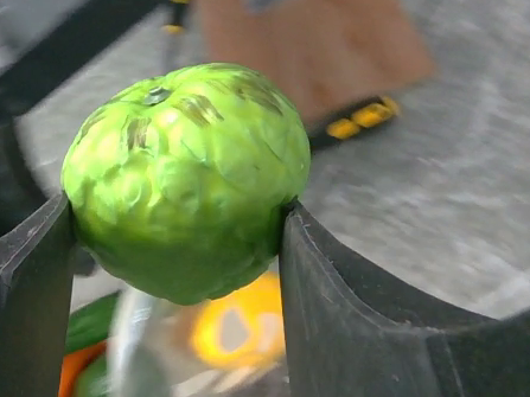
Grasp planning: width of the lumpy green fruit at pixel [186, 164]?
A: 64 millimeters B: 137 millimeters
A
